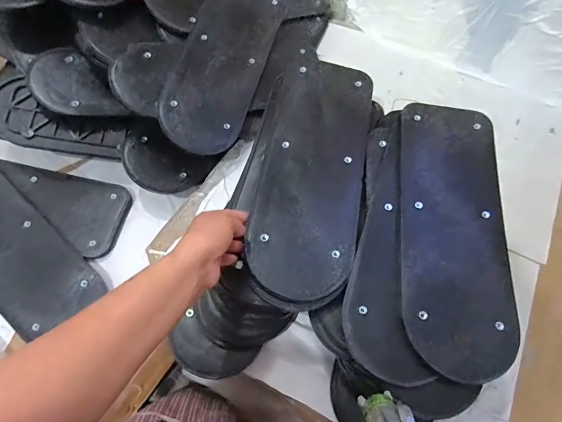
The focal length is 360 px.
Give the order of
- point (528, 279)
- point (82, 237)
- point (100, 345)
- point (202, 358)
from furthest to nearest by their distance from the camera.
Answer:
point (82, 237) > point (528, 279) > point (202, 358) > point (100, 345)

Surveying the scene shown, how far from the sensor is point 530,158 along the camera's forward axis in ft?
2.39

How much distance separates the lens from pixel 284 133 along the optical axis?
0.58m

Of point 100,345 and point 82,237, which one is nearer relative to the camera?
point 100,345

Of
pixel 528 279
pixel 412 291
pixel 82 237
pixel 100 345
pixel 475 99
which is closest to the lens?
pixel 100 345

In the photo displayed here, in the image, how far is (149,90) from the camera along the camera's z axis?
2.159 feet

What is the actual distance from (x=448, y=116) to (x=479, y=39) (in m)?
0.32

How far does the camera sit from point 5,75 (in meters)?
0.74

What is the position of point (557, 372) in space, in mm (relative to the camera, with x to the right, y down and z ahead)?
(431, 252, 544)

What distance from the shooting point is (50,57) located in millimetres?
707

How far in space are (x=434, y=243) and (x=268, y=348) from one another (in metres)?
0.29

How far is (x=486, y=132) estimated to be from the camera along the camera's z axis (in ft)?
1.89

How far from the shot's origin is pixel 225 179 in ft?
2.31

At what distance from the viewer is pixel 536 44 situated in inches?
28.43

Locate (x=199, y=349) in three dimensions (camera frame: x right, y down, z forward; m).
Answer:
(-0.123, 0.211, 0.556)

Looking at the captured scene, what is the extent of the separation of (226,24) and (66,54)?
0.996ft

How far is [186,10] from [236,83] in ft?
0.56

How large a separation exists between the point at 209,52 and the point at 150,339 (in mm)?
565

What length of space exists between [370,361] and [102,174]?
24.97 inches

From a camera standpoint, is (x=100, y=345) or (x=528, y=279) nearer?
(x=100, y=345)

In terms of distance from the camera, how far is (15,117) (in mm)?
694

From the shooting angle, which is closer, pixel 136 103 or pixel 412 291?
pixel 412 291

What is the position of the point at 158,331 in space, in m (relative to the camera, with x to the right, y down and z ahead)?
(-0.114, 0.114, 0.344)
